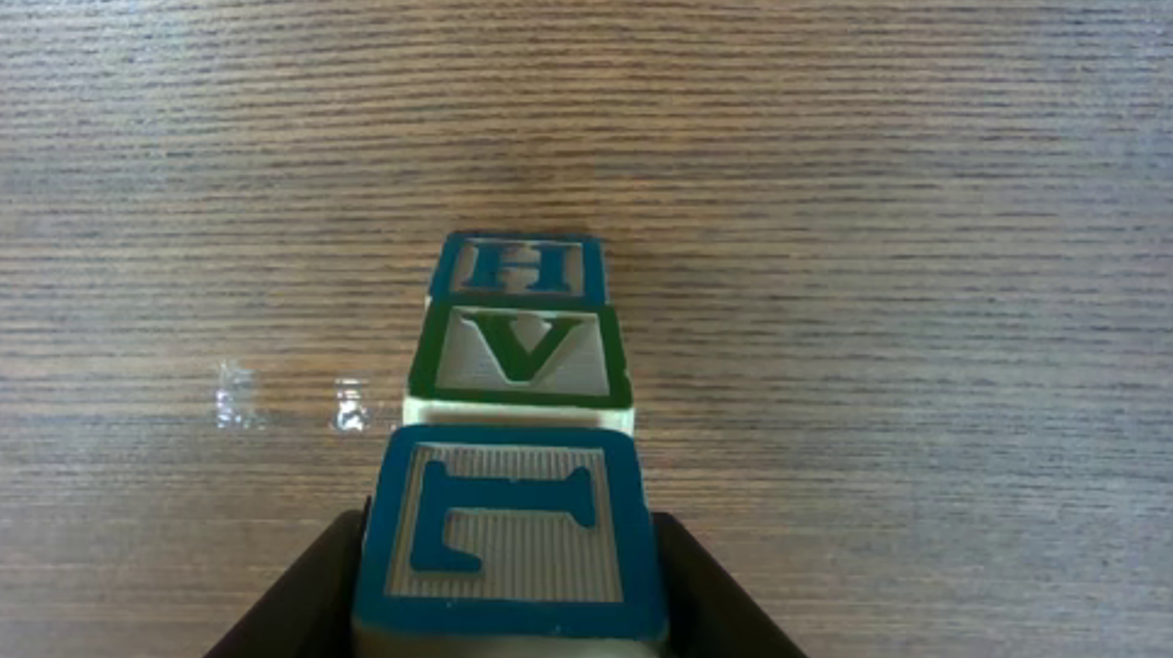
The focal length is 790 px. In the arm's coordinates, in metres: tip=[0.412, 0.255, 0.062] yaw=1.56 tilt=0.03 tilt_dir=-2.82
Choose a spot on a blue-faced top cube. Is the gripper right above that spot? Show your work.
Blue-faced top cube: pixel (503, 518)
Where the gripper would land: (515, 295)
Gap right in the picture ≈ 0.000 m
Gap up in the picture ≈ 0.012 m (measured in the arm's xy plane; from this camera angle, the point appears below the landing spot)
Picture right, in the arm's axes = (cos(yaw), sin(yaw)) = (cos(1.56), sin(1.56)) = (0.011, 1.000)
Picture up, in the arm's axes = (-sin(yaw), cos(yaw)) = (-1.000, 0.011)
Move = gap right * picture right + gap up * picture up = 0.000 * (0.011, 1.000) + 0.012 * (-1.000, 0.011) = (-0.012, 0.000) m
New position = tip + move = (0.412, 0.255) + (-0.012, 0.000) = (0.400, 0.255) m
Length of the move = sqrt((-0.012)^2 + 0.000^2) = 0.012 m
Lined up (within 0.02 m)? 0.012 < 0.02, so yes
